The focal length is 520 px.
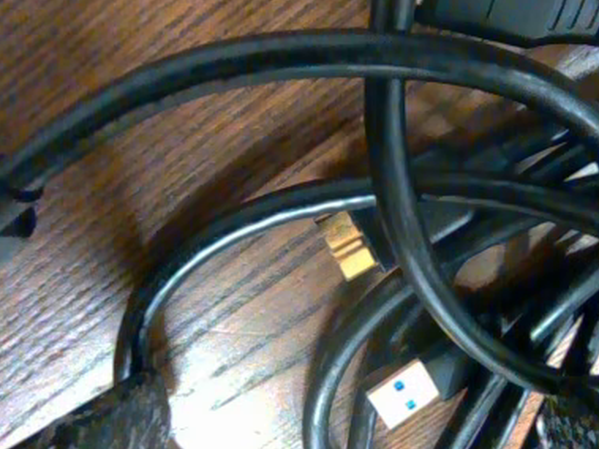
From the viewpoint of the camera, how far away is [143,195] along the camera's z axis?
9.1cm

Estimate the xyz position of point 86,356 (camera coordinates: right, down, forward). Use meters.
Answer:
(-0.039, 0.025, 0.102)

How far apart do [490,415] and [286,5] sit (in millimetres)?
89

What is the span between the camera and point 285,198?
3.35 inches

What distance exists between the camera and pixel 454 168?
81mm

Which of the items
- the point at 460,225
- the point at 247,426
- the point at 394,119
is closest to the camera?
the point at 394,119

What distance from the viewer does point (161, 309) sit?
0.313ft

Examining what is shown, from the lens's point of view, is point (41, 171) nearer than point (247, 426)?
Yes

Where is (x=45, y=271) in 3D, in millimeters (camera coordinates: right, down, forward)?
(-43, 8, 95)

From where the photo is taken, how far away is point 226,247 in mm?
90

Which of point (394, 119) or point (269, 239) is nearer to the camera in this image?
point (394, 119)

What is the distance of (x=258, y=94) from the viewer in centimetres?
8.6

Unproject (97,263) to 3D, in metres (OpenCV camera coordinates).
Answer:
(-0.035, 0.007, 0.095)

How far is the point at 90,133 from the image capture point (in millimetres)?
73

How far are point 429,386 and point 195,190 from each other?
57mm

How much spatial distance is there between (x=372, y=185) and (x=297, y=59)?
21 millimetres

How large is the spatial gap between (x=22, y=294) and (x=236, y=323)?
3.7cm

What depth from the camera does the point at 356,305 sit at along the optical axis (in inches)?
3.84

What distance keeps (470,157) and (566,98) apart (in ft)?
0.072

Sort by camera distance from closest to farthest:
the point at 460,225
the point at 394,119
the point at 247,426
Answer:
the point at 394,119, the point at 460,225, the point at 247,426

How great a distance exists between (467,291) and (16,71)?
87mm

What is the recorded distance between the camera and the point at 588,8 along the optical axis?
0.240 feet

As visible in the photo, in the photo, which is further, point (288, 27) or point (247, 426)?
point (247, 426)
